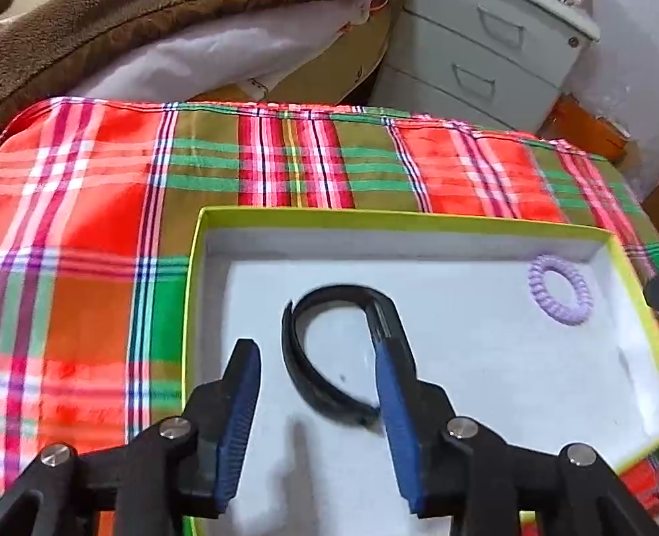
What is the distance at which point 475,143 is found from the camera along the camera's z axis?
309mm

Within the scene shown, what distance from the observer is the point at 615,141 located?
0.920 metres

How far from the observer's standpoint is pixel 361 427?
0.168 metres

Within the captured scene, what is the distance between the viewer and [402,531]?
14.5 cm

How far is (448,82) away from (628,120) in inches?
29.32

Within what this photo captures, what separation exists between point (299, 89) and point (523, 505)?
632mm

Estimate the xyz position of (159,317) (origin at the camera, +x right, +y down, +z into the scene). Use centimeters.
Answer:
(-7.7, 2.3, 17.4)

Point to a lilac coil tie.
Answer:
(558, 292)

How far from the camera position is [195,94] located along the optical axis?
0.402 metres

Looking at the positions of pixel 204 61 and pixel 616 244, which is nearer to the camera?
pixel 616 244

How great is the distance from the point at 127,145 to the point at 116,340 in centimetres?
12.4

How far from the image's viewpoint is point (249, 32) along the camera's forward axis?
0.410 meters

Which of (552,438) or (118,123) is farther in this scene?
(118,123)

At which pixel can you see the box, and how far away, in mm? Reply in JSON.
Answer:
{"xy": [646, 319], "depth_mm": 215}

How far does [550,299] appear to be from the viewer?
234mm

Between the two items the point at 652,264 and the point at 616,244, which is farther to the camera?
the point at 652,264

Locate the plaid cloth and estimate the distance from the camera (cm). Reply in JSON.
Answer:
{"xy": [70, 292], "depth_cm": 16.4}

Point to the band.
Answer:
(314, 353)

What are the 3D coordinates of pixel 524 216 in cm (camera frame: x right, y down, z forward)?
(14.6, -3.7, 27.8)

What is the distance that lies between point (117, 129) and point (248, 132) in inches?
3.42

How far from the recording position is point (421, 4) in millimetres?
689
